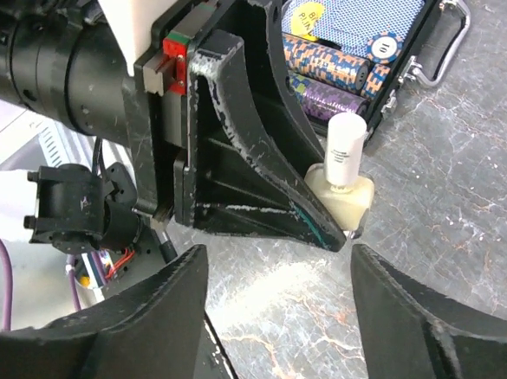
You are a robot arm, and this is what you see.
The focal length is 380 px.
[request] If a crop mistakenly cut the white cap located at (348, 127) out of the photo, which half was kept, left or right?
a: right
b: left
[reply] b: left
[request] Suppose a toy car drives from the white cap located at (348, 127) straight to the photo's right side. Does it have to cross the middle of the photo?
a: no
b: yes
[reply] a: no
